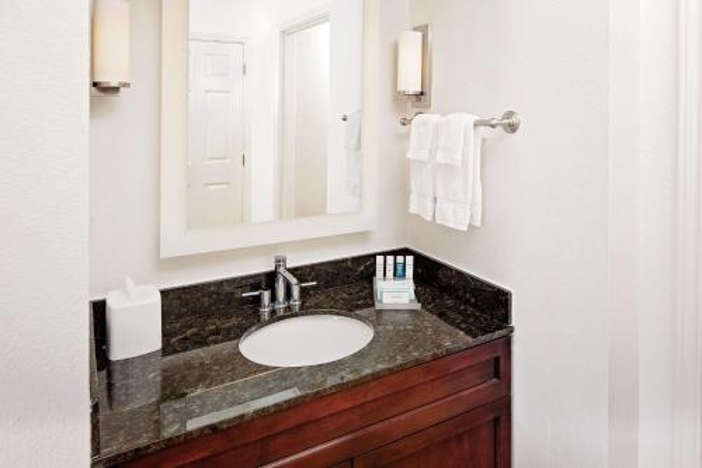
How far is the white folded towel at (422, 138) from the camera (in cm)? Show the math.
Endpoints: (427, 113), (417, 161)
Physical size ≈ 14.8 cm
Size in pixels = √((427 - 417)² + (161 - 113)²) = 49 px
Focal length ≈ 500 px
Depth = focal length × physical size / size in pixels = 500 × 14.8 / 49 = 151.0 cm
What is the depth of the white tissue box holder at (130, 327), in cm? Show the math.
Endpoints: (133, 285), (133, 357)
Physical size ≈ 17.5 cm
Size in pixels = 357 - 285 = 72 px
Depth = focal length × physical size / size in pixels = 500 × 17.5 / 72 = 121.5 cm
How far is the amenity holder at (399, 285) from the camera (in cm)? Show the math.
Endpoints: (397, 255), (397, 309)
Physical size ≈ 17.2 cm
Size in pixels = 309 - 255 = 54 px
Depth = focal length × physical size / size in pixels = 500 × 17.2 / 54 = 159.3 cm
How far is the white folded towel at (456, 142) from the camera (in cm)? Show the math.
Endpoints: (455, 113), (455, 166)
Physical size ≈ 14.9 cm
Size in pixels = 166 - 113 = 53 px
Depth = focal length × physical size / size in pixels = 500 × 14.9 / 53 = 140.6 cm
